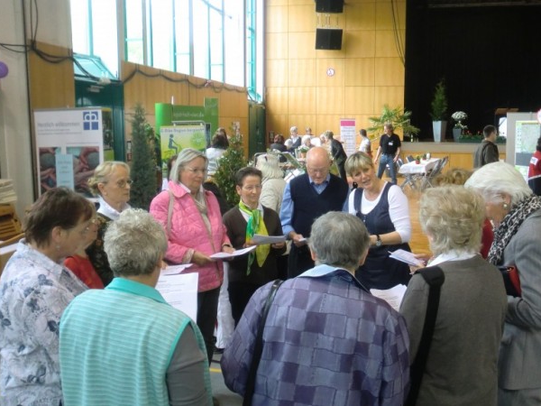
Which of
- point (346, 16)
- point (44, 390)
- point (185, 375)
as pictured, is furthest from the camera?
point (346, 16)

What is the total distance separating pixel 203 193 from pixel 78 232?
1.30 metres

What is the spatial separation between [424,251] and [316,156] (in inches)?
152

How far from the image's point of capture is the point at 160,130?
739cm

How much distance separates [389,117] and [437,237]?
47.8 feet

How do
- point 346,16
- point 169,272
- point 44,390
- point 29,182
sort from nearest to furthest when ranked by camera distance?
point 44,390 → point 169,272 → point 29,182 → point 346,16

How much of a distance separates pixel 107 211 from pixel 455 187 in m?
1.60

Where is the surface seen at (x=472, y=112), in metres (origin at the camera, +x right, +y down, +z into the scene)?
(6.97, -3.13, 18.57)

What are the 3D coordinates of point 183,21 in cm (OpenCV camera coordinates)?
(-189, -396, 1200)

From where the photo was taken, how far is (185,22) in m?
12.1

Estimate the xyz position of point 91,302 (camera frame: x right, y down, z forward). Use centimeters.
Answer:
(-46, 26, 144)

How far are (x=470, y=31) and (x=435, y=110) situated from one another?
12.3ft

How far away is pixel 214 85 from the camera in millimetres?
13476

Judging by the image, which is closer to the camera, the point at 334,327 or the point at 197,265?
the point at 334,327

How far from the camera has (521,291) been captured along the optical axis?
1794 mm

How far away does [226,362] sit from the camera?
1596 millimetres

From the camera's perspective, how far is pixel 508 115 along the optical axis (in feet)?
29.9

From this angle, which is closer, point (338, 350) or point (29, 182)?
point (338, 350)

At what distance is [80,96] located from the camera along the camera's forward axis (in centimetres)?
785

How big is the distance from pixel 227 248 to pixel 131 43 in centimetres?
812

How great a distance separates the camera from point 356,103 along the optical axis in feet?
54.6

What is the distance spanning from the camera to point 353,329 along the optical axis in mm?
1434
